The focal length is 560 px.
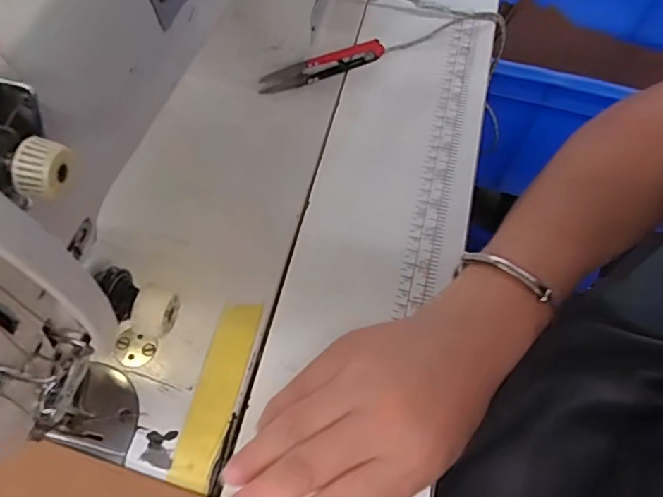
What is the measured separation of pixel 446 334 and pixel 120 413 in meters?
0.186

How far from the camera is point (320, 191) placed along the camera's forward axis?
1.259ft

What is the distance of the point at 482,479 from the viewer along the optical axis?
44.1 centimetres

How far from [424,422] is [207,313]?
15.7 centimetres

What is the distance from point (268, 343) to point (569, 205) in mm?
191

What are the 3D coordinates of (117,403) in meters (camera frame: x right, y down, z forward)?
(-0.120, 0.087, 0.312)

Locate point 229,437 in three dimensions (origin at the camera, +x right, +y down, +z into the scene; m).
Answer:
(-0.057, 0.105, 0.309)

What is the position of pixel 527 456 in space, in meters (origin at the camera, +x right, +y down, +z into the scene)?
(0.158, 0.167, 0.448)

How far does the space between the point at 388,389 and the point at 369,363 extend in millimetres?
17

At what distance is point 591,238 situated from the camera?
0.315 meters

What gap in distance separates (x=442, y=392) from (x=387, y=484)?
4.8cm

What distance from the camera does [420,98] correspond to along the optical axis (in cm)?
43.1

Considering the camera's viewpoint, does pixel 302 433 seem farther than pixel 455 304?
No

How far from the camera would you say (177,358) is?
328 millimetres

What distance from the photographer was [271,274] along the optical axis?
355mm

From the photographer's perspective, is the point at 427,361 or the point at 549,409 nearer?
the point at 427,361

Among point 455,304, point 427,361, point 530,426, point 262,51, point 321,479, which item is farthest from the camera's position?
point 530,426

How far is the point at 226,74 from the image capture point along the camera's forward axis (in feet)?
1.348

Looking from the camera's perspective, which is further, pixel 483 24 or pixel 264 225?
pixel 483 24

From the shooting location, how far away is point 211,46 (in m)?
0.395

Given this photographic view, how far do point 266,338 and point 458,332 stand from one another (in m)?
0.117

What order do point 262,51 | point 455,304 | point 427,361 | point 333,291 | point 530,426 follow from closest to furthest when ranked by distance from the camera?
point 427,361
point 455,304
point 333,291
point 262,51
point 530,426

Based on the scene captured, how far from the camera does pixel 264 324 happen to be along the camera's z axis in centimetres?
34.0
